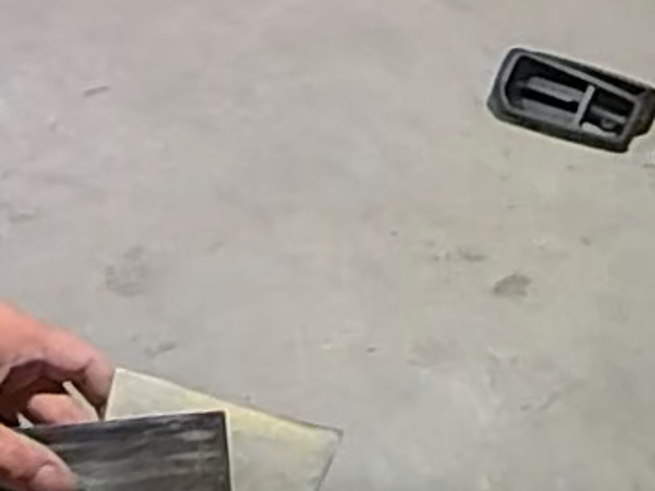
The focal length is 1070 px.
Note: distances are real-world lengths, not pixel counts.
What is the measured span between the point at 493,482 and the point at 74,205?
0.924m

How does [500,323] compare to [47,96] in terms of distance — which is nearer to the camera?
[500,323]

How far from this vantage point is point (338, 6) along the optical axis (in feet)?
8.287

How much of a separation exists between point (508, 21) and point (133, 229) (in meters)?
1.072

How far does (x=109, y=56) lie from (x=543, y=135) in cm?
93.1

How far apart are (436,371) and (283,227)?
41.1 cm

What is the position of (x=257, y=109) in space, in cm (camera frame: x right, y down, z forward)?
(-14.5, -28.0, 222.8)

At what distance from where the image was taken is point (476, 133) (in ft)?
7.368

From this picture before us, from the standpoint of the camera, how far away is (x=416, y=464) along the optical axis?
5.478ft

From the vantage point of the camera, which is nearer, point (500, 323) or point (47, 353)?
point (47, 353)

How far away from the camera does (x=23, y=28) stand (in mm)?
2307

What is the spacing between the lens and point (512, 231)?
2060mm

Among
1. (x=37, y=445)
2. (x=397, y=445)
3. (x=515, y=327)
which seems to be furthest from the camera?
(x=515, y=327)

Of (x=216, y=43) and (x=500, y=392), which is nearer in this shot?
(x=500, y=392)

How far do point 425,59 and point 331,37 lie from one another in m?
0.216

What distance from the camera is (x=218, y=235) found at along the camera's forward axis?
1986mm

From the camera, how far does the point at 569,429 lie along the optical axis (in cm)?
174.6

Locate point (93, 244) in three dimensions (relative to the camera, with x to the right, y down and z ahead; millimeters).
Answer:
(-428, -2, 1957)

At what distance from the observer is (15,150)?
2.066m

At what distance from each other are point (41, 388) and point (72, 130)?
1.724 metres

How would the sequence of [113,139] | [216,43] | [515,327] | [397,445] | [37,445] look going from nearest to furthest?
[37,445] < [397,445] < [515,327] < [113,139] < [216,43]

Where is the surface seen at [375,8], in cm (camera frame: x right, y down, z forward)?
(11.2, -55.3, 253.0)

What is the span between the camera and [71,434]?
1.503 ft
